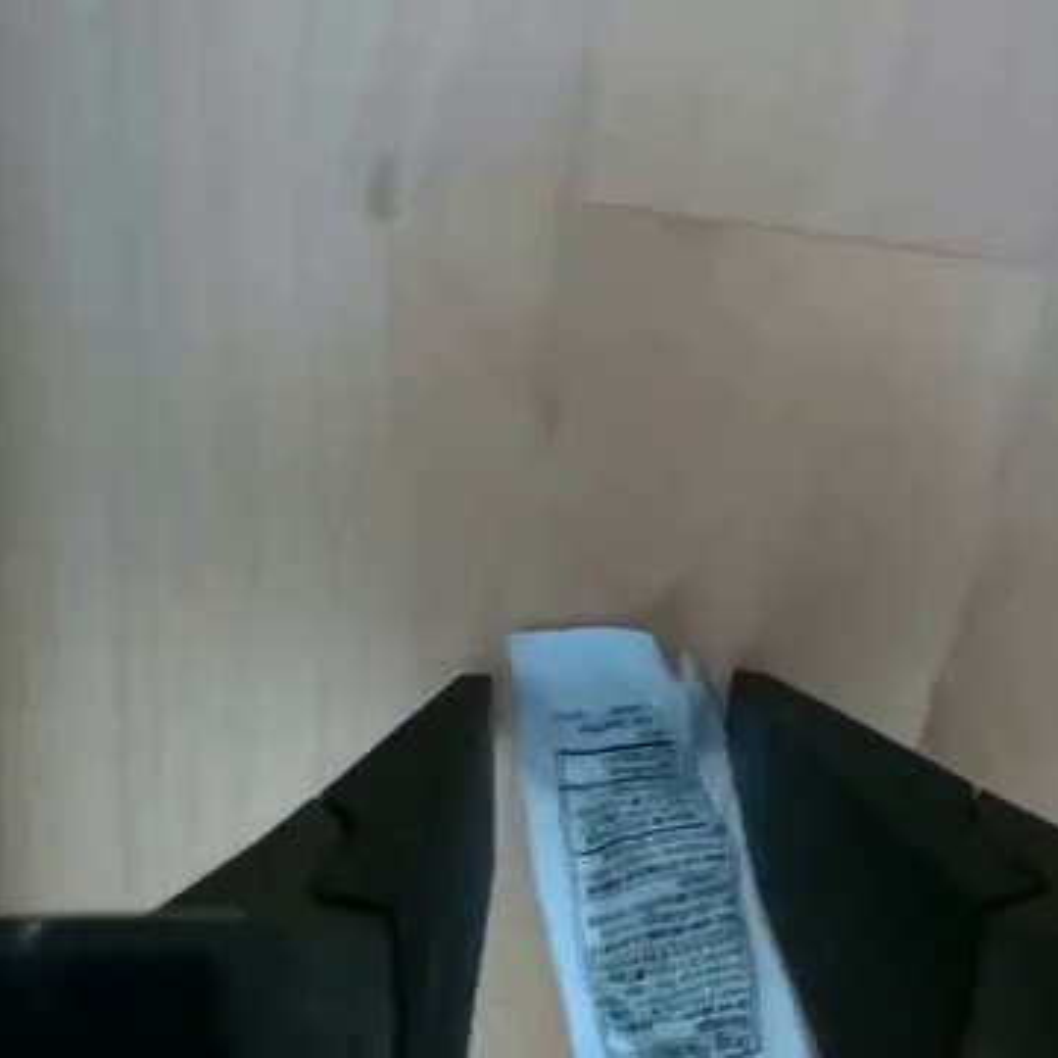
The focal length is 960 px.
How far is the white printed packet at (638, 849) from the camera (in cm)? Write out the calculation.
Actual span ≈ 2.3 cm
Edges: (535, 871), (742, 828)
Span in the image = √((742 − 535)² + (871 − 828)²) = 211 px
Depth = focal length × actual span ÷ span in the image = 960 × 2.3 ÷ 211 = 10.5 cm
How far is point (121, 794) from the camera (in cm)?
11.1
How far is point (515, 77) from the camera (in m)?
0.083
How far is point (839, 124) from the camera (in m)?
0.083
